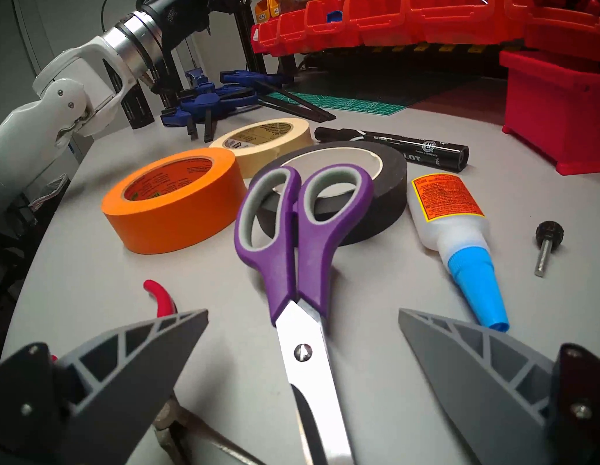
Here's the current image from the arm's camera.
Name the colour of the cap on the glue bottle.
Bright blue
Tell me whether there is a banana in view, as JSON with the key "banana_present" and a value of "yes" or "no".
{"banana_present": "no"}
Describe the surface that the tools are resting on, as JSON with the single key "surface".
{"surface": "light grey tabletop"}
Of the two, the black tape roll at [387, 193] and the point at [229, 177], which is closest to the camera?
black tape roll at [387, 193]
